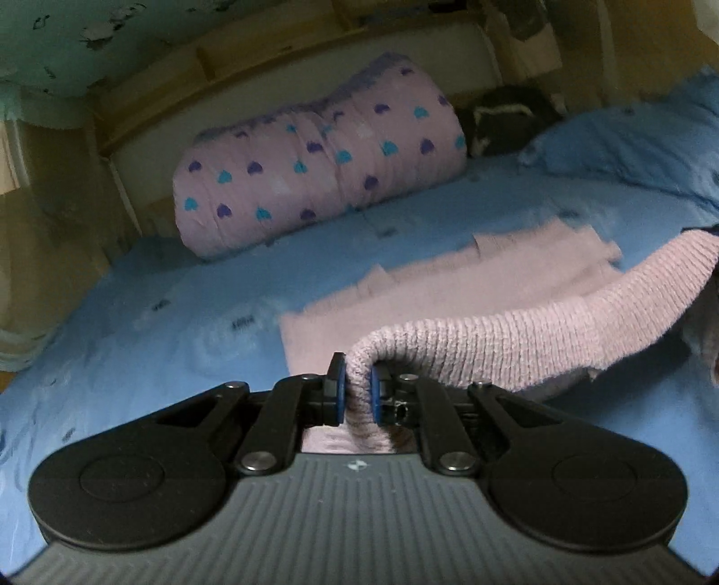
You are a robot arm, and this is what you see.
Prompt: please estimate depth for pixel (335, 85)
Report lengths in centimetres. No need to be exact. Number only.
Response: 124

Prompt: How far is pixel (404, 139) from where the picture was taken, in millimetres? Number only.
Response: 812

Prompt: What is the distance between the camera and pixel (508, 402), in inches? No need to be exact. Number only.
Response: 3

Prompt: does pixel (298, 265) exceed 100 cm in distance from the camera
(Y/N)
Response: N

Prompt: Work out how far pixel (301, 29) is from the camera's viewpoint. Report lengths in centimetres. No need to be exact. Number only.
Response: 110

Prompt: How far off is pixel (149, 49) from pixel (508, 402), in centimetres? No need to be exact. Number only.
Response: 155

